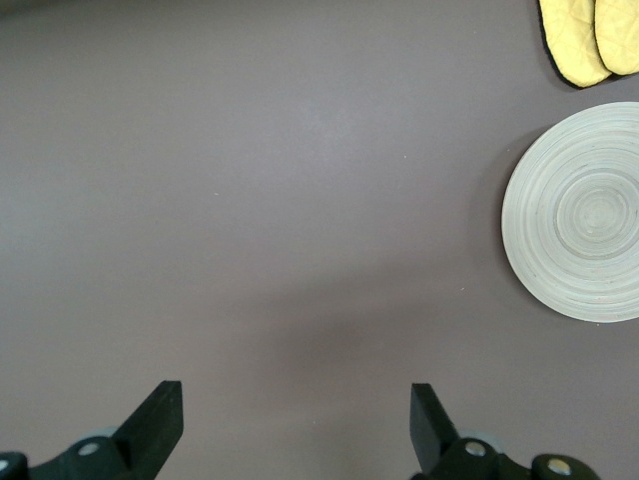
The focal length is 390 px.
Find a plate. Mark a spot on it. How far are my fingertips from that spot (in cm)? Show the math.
Where the fingertips would meet: at (298, 390), depth ≈ 16.4 cm
Plate: at (571, 200), depth ≈ 54.2 cm
Forward = object depth − fingertip depth = 54.2 − 16.4 = 37.8 cm
Right of the fingertips ≈ 36.2 cm
Down from the fingertips ≈ -12.4 cm
Distance = √(forward² + right² + down²) = √(37.8² + 36.2² + (-12.4)²) = 53.8 cm
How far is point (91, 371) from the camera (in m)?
0.62
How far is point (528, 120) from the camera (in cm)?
54.2
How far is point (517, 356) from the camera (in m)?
0.59
